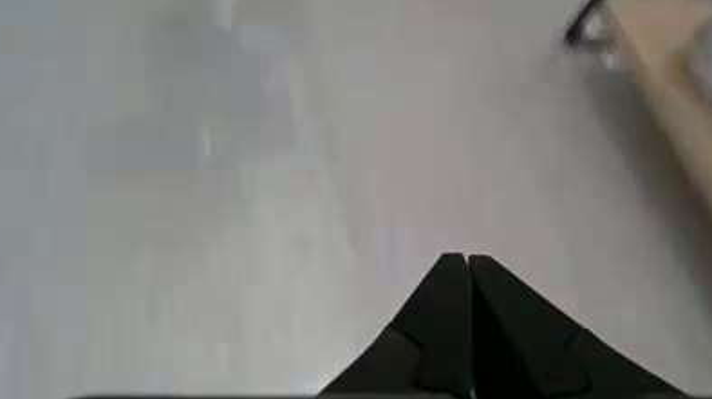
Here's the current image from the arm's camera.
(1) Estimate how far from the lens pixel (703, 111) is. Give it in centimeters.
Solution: That's 33.6 cm.
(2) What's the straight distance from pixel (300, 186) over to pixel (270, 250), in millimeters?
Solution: Looks like 38 mm.
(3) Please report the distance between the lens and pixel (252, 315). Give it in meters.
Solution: It's about 0.256 m away.
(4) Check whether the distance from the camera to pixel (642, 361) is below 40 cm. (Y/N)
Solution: Y
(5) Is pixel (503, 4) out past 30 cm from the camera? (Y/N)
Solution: Y
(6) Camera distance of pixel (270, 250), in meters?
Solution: Maybe 0.273 m.
